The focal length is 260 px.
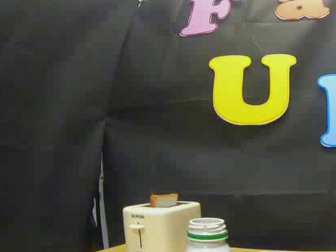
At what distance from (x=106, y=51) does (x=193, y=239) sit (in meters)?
1.071

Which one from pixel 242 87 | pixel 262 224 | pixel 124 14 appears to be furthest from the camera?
pixel 124 14

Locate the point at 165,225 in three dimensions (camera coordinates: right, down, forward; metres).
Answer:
(-0.017, 0.214, 0.487)

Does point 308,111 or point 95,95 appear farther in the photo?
point 95,95

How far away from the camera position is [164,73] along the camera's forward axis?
105.1cm

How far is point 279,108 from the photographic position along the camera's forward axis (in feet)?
2.707

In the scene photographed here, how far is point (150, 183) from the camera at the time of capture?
92.6 cm

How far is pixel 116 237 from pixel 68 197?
251 mm

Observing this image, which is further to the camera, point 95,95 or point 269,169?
point 95,95

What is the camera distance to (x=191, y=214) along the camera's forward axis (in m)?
0.583

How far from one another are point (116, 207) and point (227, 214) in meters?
0.433

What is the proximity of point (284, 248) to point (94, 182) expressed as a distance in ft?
2.401

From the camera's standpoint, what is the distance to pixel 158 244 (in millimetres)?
472

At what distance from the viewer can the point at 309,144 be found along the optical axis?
0.745 metres

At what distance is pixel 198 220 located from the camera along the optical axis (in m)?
0.224

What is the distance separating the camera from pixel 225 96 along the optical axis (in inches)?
36.01

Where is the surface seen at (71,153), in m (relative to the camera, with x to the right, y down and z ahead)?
(-0.368, 0.093, 0.933)

